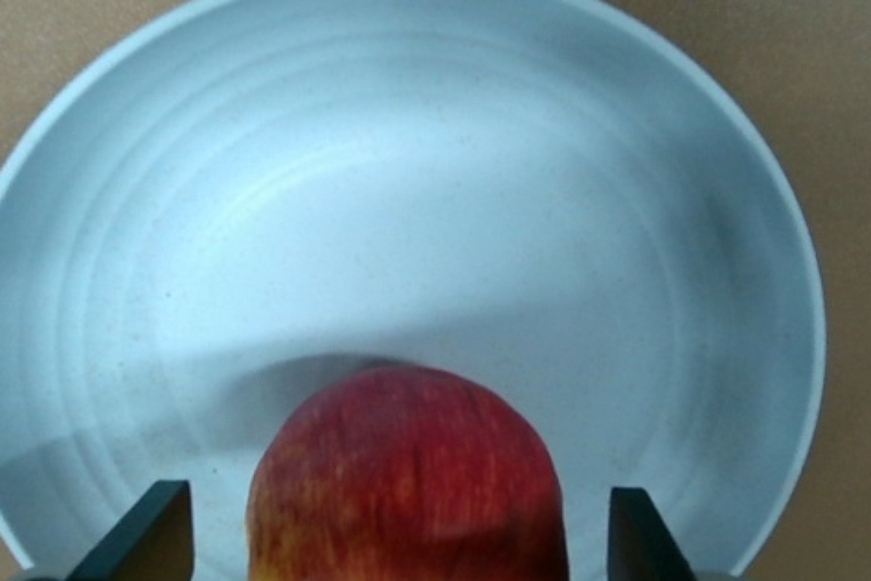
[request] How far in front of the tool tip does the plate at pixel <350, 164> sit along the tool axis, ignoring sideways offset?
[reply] Still 0.8 cm.
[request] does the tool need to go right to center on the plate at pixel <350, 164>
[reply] No
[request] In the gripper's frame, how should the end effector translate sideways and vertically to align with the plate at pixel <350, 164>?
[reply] You'd move 1.2 cm to the left and 8.4 cm up.
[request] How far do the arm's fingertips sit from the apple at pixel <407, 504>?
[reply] About 3.8 cm.
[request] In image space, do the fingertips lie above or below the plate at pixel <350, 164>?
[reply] In the photo, the fingertips are below the plate at pixel <350, 164>.
